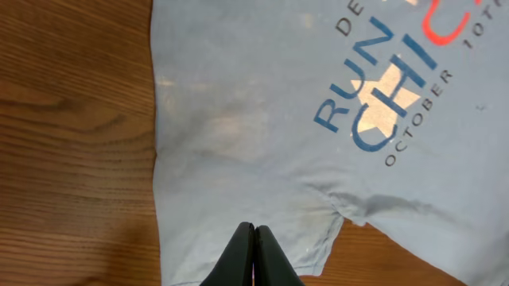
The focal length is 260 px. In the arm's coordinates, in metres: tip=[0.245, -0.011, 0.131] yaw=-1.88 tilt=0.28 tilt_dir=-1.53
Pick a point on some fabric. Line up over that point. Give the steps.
Fabric: at (332, 98)
Where the gripper would land: (211, 125)
Gap right in the image ≈ 0.116 m
Gap up in the image ≈ 0.019 m
Image right, in the arm's axes = (cos(yaw), sin(yaw)) = (cos(-1.88), sin(-1.88)) = (-0.304, -0.953)
Image up, in the arm's axes = (-sin(yaw), cos(yaw)) = (0.953, -0.304)
Move = gap right × image right + gap up × image up = 0.116 × (-0.304, -0.953) + 0.019 × (0.953, -0.304) = (-0.017, -0.116) m
Goal = tip + move = (0.245, -0.011) + (-0.017, -0.116) = (0.228, -0.127) m
Length of the move = √((-0.017)² + (-0.116)²) = 0.117 m
Lined up before the move (within 0.02 m)? 0.117 ≥ 0.02, so no
